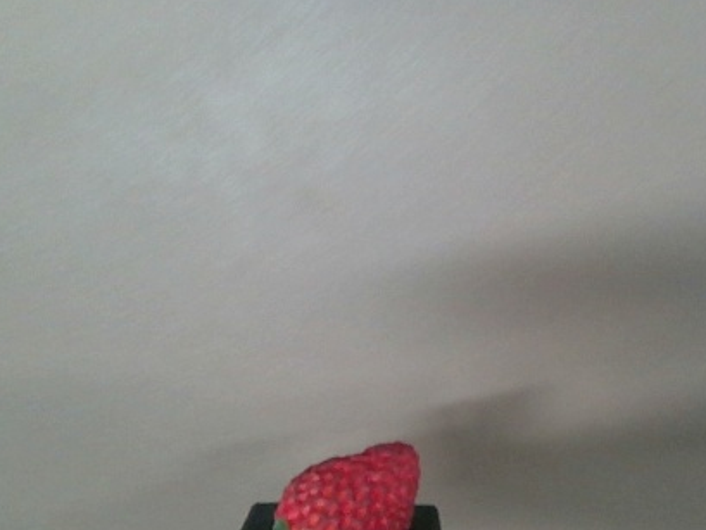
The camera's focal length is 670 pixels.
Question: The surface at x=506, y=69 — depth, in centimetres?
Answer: about 20.5 cm

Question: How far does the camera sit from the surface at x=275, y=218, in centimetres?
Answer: about 22.5 cm

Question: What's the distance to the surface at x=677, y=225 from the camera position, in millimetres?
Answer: about 199 mm

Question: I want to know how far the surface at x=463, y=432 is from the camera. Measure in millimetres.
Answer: about 220 mm

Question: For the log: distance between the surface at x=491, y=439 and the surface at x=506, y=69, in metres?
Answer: about 0.119 m

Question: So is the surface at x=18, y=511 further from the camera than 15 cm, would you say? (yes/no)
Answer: yes

